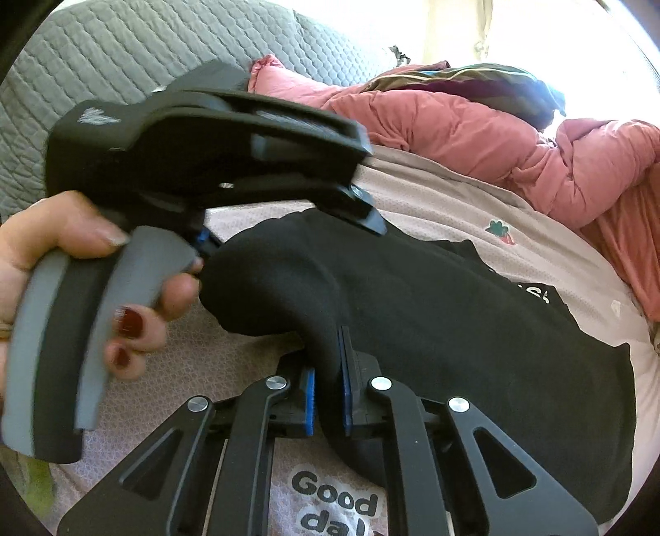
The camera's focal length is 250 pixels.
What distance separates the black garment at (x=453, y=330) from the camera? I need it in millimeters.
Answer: It's roughly 145 millimeters from the lens.
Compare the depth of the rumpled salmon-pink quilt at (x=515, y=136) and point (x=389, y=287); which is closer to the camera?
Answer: That would be point (x=389, y=287).
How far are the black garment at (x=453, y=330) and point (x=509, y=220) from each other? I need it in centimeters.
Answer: Around 33.4 centimeters.
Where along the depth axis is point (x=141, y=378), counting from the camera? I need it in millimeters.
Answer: 107 millimeters from the camera.
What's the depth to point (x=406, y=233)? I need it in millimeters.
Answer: Maybe 272 millimeters.
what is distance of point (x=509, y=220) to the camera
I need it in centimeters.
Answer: Estimated at 34.9 centimeters.
